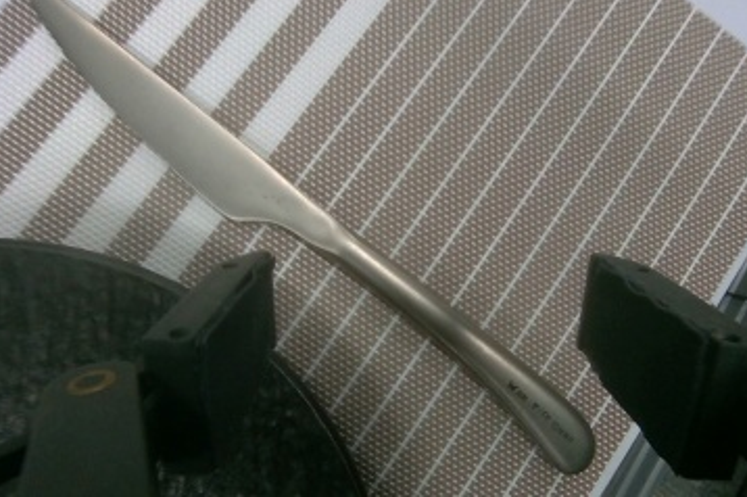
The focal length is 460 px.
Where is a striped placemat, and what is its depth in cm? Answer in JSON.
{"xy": [570, 153], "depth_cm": 16.3}
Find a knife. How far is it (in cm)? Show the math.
Position in the image: (288, 209)
Opposite edges: (48, 31), (589, 458)
Size in the image = sqrt((589 - 48)^2 + (458 - 31)^2) = 689 px
Physical size: about 22.2 cm
Depth = focal length * physical size / size in the image = 460 * 22.2 / 689 = 14.8 cm
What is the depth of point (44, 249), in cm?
11.8
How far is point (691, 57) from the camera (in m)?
0.170
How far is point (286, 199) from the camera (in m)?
0.148
